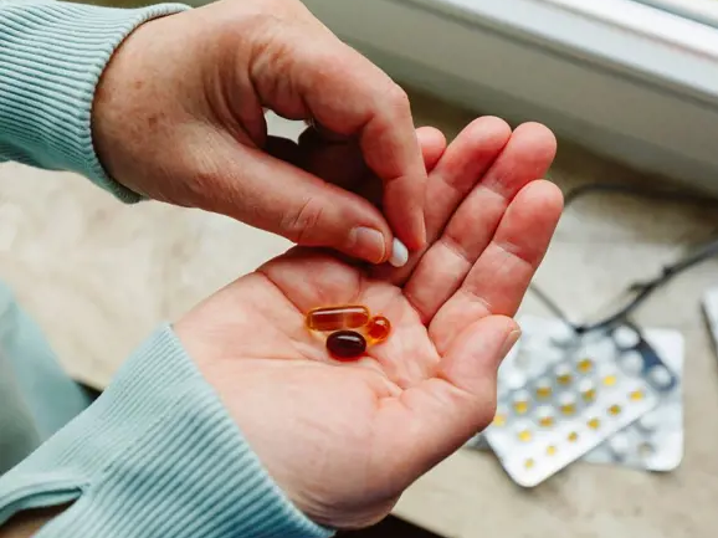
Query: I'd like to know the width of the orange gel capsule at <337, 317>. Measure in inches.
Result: Something like 0.3in.
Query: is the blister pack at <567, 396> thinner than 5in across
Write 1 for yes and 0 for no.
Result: 1
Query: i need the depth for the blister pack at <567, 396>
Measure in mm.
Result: Maybe 559mm.
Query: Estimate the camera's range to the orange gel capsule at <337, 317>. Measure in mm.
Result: Maybe 470mm.
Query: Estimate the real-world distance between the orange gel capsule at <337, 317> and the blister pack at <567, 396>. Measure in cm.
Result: Around 13.1cm.
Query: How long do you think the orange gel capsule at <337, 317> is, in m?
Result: It measures roughly 0.022m.
